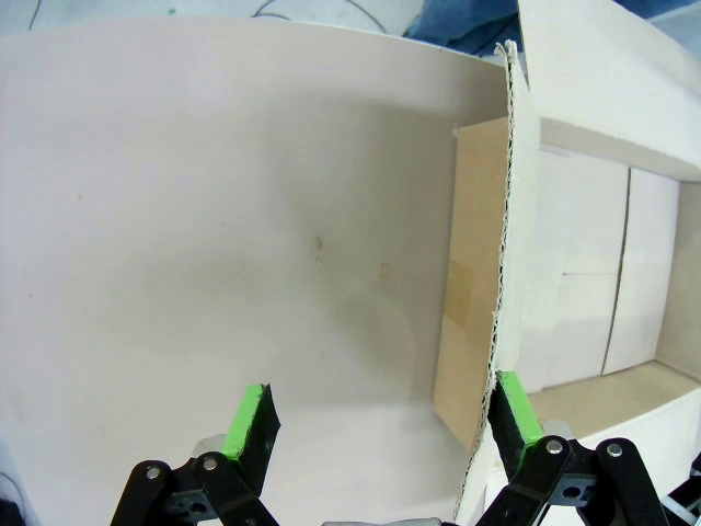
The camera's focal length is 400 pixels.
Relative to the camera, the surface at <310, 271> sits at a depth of 30.4 centimeters.
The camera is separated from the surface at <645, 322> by 40.4 centimeters.
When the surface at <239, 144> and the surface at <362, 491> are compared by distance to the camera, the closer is the surface at <239, 144>.
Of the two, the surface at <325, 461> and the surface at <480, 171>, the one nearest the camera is the surface at <480, 171>.
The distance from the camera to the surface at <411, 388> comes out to 34.4 centimeters.
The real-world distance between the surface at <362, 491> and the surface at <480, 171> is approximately 31.6 centimeters.
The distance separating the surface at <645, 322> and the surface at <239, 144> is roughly 50.0 centimeters.
